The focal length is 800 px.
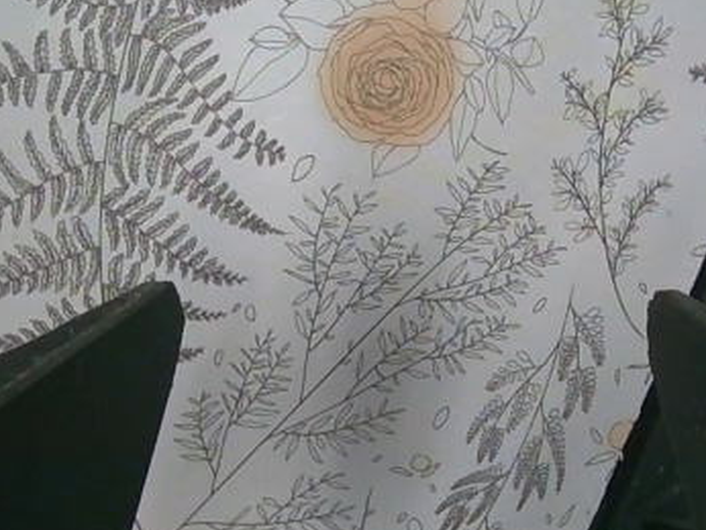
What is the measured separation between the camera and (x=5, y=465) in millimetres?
96

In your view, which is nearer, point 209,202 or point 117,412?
point 117,412

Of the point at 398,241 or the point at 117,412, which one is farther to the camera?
the point at 398,241

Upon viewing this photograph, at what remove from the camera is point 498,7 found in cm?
22.3

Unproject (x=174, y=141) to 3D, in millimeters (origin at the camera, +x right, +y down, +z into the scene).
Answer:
(-50, -35, 229)

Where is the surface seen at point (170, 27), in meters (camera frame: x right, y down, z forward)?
(-0.050, -0.066, 0.221)

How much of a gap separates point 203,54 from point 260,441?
118 millimetres

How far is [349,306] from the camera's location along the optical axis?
9.60 inches

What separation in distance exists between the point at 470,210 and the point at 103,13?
0.385 feet

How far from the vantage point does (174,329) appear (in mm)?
150

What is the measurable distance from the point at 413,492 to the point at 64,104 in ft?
0.516

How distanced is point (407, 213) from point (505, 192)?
30 millimetres

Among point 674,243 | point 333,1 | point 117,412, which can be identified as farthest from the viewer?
point 674,243

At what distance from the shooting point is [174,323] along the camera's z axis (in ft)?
0.492

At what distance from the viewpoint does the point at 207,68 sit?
0.225 metres

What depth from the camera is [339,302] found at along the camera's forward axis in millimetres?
243

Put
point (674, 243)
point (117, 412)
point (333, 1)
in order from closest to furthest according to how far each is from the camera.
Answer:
point (117, 412)
point (333, 1)
point (674, 243)

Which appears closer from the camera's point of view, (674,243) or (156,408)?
(156,408)

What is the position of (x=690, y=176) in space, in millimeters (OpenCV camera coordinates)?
(104, -27, 238)

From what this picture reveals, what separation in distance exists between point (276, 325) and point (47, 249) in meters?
0.069

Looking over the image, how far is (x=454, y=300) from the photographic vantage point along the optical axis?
24.5cm

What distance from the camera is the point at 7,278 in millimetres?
237
